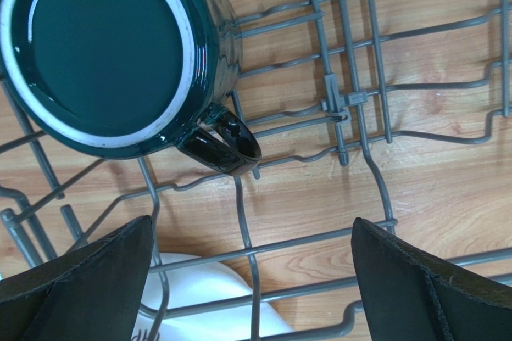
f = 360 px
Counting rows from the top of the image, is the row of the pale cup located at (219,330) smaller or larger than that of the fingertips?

The row number is larger for the pale cup located at (219,330).

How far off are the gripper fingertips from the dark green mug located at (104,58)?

Approximately 8.4 centimetres.

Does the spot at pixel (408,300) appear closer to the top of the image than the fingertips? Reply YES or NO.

NO.

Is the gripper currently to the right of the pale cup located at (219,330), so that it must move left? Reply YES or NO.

YES.

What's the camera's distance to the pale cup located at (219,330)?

Depth: 23.0 centimetres.

